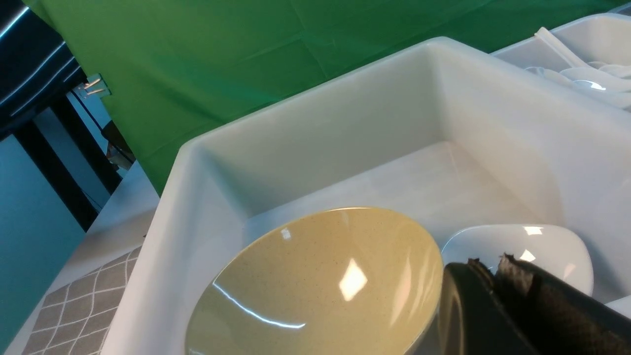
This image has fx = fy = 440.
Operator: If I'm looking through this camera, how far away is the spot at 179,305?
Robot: 0.393 m.
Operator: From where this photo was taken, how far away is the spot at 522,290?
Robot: 0.098 m.
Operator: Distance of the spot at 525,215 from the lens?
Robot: 0.485 m.
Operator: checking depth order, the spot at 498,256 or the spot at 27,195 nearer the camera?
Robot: The spot at 498,256.
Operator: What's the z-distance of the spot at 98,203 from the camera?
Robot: 1.271 m.
